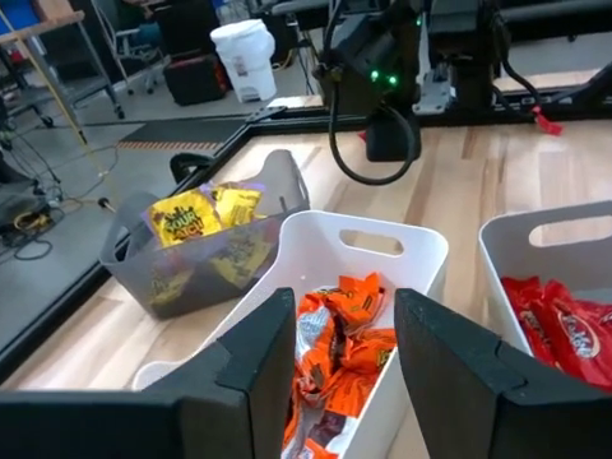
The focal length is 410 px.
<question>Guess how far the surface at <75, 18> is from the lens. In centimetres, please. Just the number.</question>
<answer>356.6</answer>
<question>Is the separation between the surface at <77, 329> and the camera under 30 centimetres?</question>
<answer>Nope</answer>
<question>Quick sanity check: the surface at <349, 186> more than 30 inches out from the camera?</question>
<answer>Nope</answer>
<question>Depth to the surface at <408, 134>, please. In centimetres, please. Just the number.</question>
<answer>44.8</answer>
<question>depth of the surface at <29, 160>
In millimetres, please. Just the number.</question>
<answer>3714</answer>
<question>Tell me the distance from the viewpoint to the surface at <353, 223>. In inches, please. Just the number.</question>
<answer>12.9</answer>
